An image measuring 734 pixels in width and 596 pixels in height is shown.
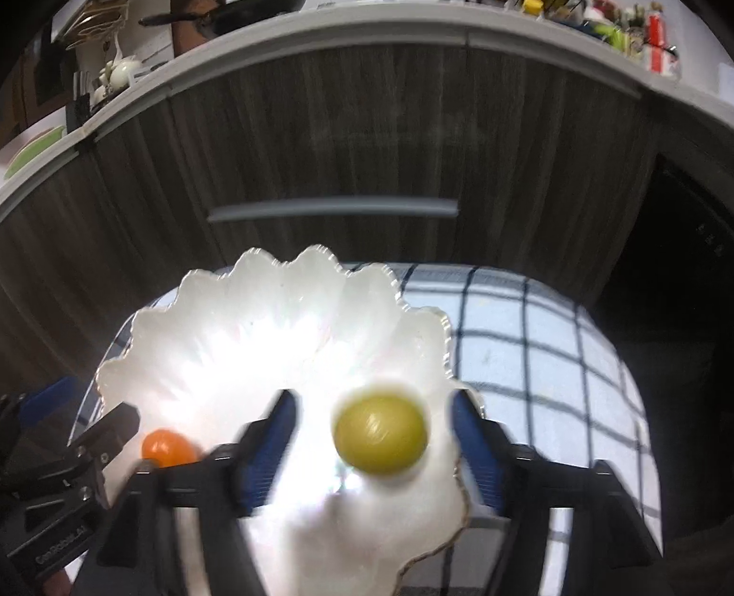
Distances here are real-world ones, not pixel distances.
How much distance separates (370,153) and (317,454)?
1.601ft

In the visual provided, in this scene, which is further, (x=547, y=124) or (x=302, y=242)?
(x=302, y=242)

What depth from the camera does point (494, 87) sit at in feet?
1.175

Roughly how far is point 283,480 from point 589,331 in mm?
306

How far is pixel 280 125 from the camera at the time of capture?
46.5 cm

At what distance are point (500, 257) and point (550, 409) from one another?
0.480 meters

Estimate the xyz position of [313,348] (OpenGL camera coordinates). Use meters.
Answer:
(-0.046, -0.043, -0.246)

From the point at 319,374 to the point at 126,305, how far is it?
900 millimetres

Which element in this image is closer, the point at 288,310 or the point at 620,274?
the point at 288,310

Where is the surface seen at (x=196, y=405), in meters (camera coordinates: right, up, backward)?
(-0.151, -0.092, -0.214)

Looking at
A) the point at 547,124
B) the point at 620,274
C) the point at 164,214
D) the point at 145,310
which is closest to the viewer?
the point at 145,310

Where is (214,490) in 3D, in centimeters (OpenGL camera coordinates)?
(-3.7, -4.6, -5.2)

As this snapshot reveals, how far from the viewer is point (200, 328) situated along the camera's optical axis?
0.239 metres

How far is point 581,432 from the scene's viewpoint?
166 millimetres

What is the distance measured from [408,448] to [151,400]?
220mm

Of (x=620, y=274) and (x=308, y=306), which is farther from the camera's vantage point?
(x=620, y=274)

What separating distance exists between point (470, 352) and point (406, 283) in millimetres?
97

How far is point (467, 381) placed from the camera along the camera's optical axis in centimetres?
21.9

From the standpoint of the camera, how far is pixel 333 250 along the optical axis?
663mm

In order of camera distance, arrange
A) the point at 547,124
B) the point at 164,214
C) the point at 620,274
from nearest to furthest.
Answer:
the point at 547,124 → the point at 620,274 → the point at 164,214

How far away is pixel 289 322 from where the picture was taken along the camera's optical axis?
0.837 ft

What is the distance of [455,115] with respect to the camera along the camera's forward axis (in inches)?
16.22

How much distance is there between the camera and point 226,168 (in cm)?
53.9
